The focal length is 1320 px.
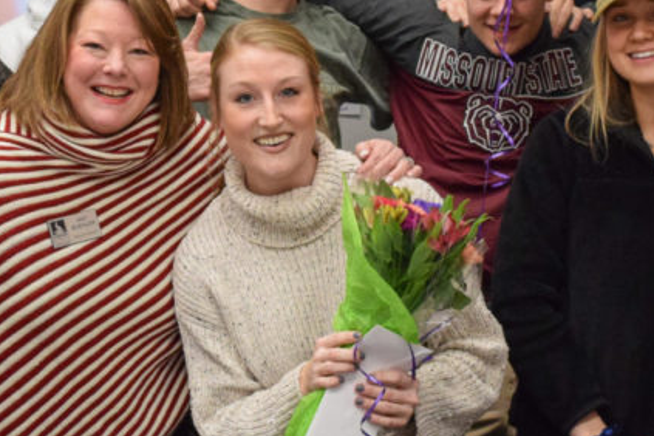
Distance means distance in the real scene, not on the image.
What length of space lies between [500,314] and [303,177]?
0.43m

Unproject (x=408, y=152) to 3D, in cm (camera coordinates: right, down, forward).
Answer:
(18, -14, 289)

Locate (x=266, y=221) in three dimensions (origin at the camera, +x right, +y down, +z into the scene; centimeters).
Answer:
(-10, 1, 217)

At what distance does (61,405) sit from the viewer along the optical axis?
7.31ft

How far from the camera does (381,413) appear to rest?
2.02 m

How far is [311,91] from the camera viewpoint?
2.20m

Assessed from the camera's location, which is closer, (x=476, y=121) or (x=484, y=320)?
(x=484, y=320)

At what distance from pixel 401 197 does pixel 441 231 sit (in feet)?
0.28

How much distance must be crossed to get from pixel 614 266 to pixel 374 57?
832 mm

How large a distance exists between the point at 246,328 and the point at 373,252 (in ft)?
0.96

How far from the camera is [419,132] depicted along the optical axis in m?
2.86

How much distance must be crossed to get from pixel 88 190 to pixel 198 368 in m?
0.35

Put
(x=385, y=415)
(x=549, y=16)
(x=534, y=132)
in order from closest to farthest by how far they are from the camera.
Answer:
1. (x=385, y=415)
2. (x=534, y=132)
3. (x=549, y=16)

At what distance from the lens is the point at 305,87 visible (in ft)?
7.19

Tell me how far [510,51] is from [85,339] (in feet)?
3.68

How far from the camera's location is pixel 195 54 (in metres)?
2.57

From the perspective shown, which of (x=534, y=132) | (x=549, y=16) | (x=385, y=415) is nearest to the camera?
(x=385, y=415)

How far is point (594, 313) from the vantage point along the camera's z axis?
227 centimetres

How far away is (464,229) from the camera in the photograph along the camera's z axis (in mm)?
2022

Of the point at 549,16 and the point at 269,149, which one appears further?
the point at 549,16

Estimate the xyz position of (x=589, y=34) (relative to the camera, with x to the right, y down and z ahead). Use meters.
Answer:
(0.56, -0.39, 2.87)

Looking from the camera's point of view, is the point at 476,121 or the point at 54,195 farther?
the point at 476,121

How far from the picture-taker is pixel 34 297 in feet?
7.10
